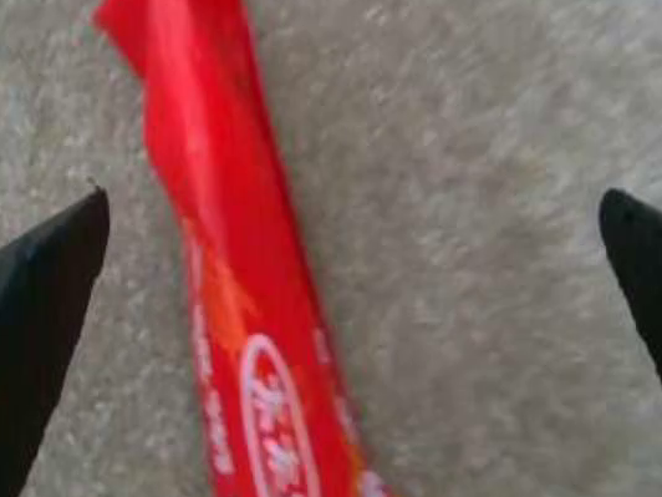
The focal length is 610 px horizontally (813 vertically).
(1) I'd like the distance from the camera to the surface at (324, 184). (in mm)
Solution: 194 mm, roughly.
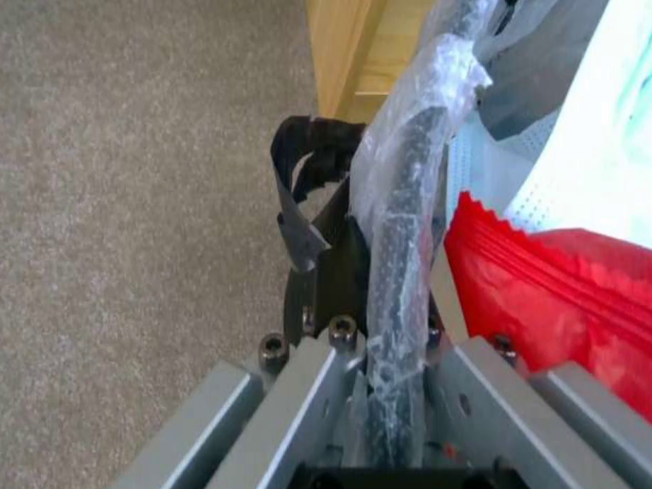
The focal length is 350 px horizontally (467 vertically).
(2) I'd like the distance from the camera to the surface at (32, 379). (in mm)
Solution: 334 mm, roughly.
